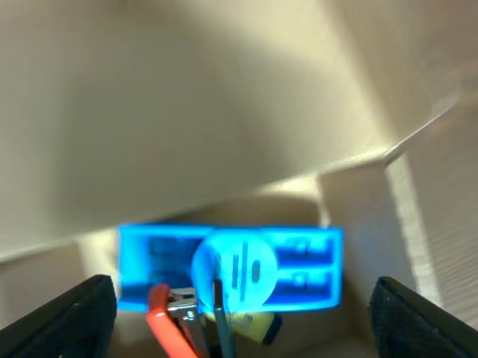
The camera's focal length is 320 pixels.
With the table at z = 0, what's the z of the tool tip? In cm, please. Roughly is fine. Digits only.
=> 14
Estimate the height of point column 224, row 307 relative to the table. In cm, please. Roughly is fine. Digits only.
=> 5
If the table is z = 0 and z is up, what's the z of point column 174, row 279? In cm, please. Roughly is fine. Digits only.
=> 4
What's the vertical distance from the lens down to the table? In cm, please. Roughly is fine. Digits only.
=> 23
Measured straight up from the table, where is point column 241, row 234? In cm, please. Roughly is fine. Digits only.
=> 4
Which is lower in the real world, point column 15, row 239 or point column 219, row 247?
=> point column 15, row 239
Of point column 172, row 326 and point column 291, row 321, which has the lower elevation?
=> point column 291, row 321
